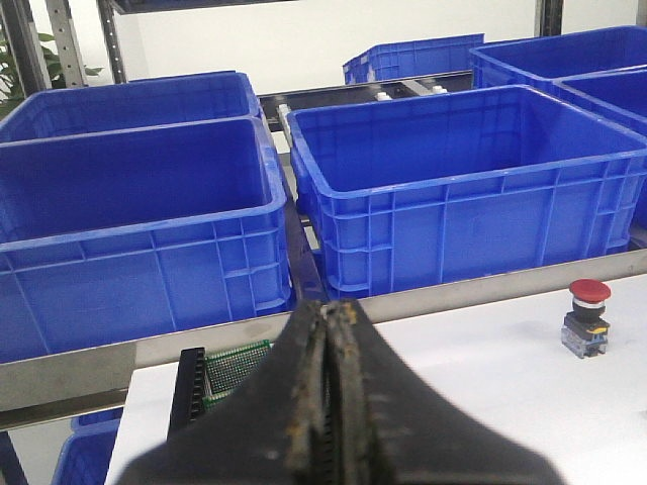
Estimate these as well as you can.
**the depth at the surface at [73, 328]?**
22 inches

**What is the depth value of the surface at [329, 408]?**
4 inches

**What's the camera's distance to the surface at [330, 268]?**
24 inches

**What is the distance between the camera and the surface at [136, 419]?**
20 inches

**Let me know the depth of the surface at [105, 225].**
32 inches

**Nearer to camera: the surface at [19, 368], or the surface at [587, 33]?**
The surface at [19, 368]

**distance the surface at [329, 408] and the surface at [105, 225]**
31 inches

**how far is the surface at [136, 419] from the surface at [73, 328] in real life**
5 inches

